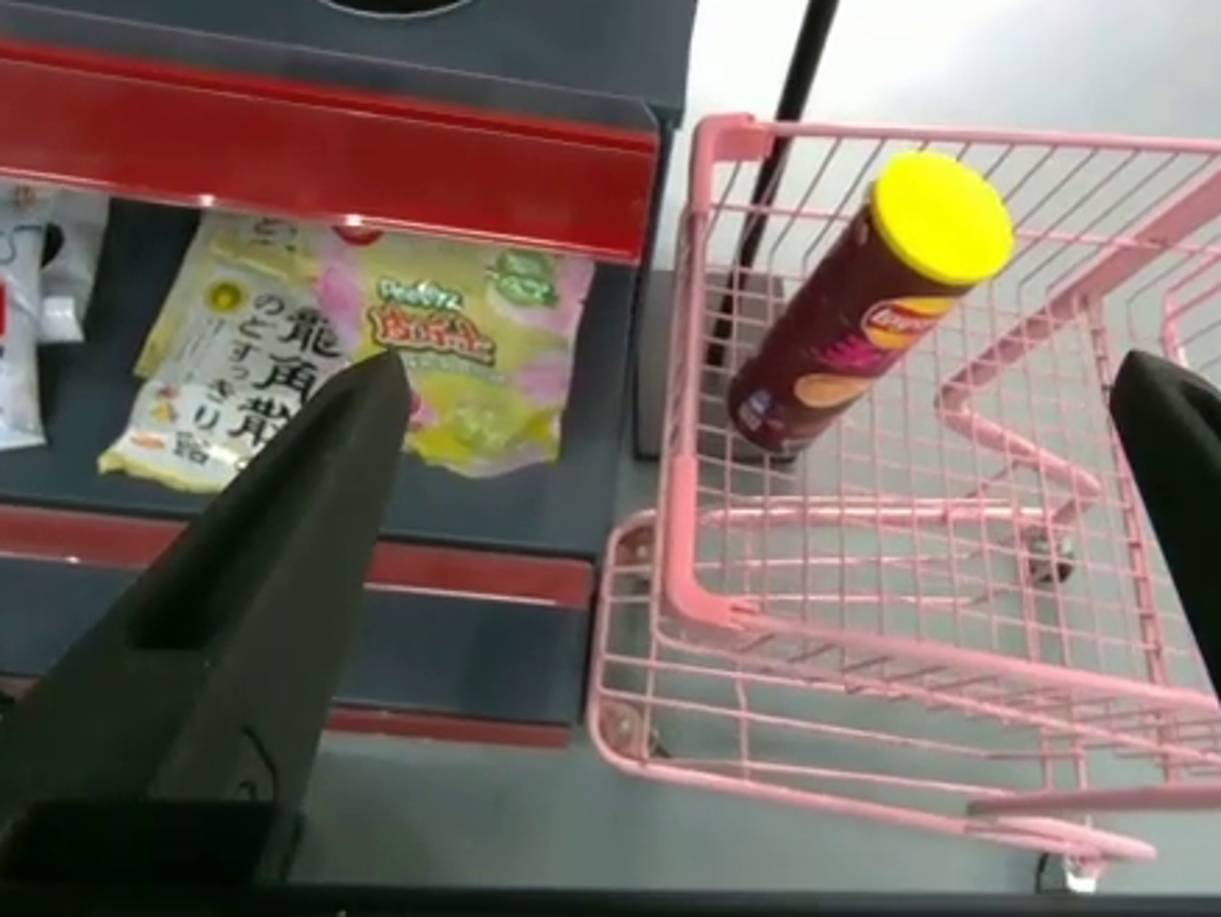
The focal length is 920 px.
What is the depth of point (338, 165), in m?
0.256
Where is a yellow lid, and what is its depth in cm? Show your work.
Pixel: (940, 216)
Opposite edges: (886, 164), (994, 272)
Apparent size = sqrt((994 - 886)^2 + (272 - 164)^2) = 153 px
Physical size ≈ 6.8 cm
Depth = focal length * physical size / apparent size = 920 * 6.8 / 153 = 40.9 cm
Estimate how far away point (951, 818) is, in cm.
104.5
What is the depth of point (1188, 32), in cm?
182.3
